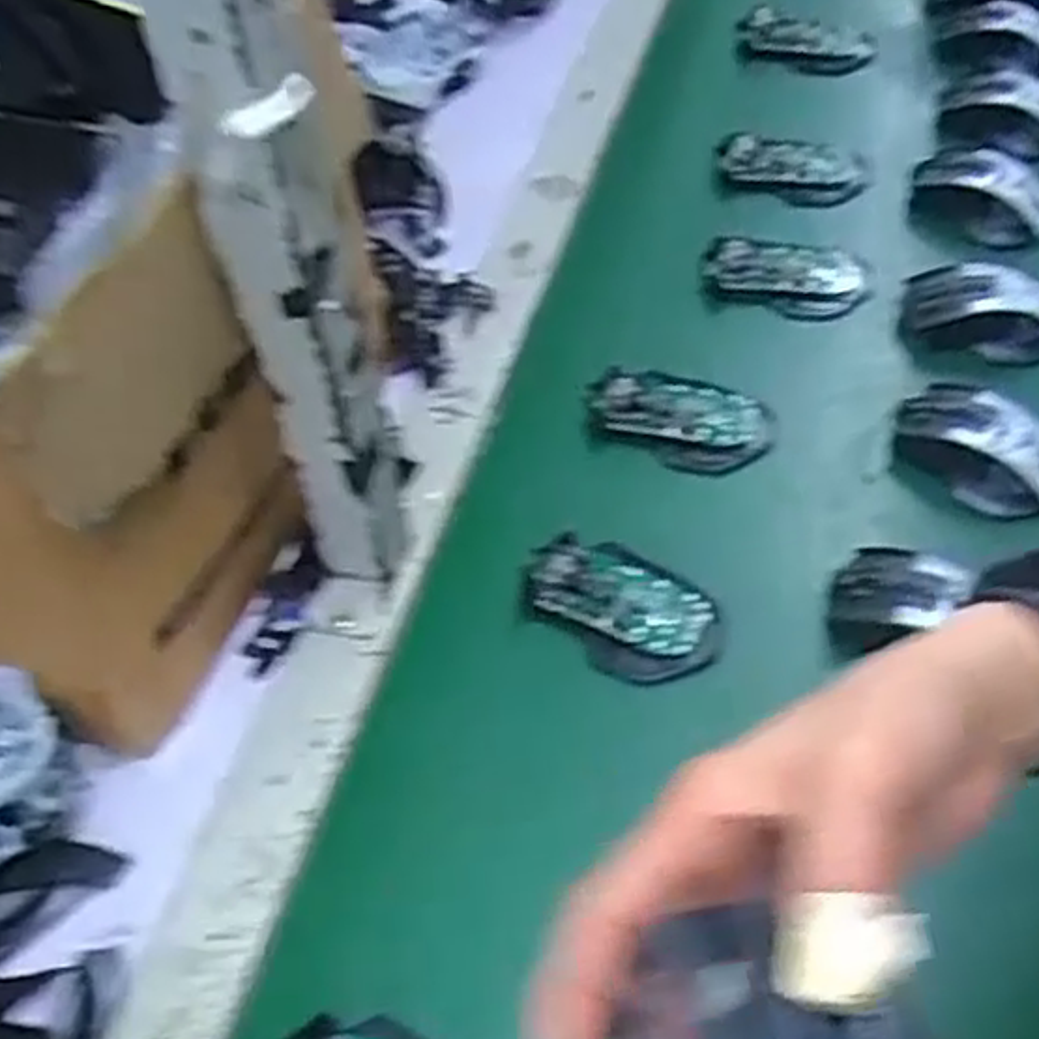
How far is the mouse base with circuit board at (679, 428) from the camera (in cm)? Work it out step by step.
Edge pixels: (583, 395), (770, 446)
True size ≈ 12.2 cm
Size in the image = sqrt((770 - 583)^2 + (446 - 395)^2) = 194 px
Focal length ≈ 1230 px
Distance = focal length * true size / size in the image = 1230 * 12.2 / 194 = 77.4 cm
